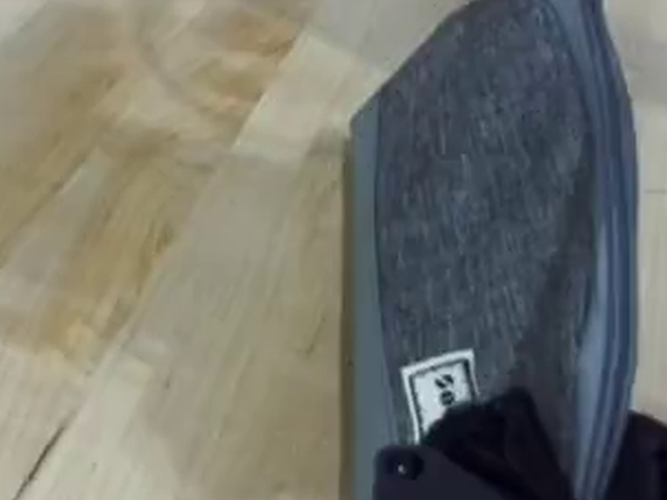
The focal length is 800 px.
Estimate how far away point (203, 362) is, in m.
0.264
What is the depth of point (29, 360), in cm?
25.1
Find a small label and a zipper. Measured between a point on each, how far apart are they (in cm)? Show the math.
Small label: pixel (434, 395), depth ≈ 19.9 cm
Zipper: pixel (608, 194), depth ≈ 18.5 cm
Gap in the image plane ≈ 6.1 cm
Depth gap = 19.9 - 18.5 = 1.4 cm
Distance = √(gap in the image plane² + depth gap²) = √(6.1² + 1.4²) = 6.3 cm
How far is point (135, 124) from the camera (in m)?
0.319
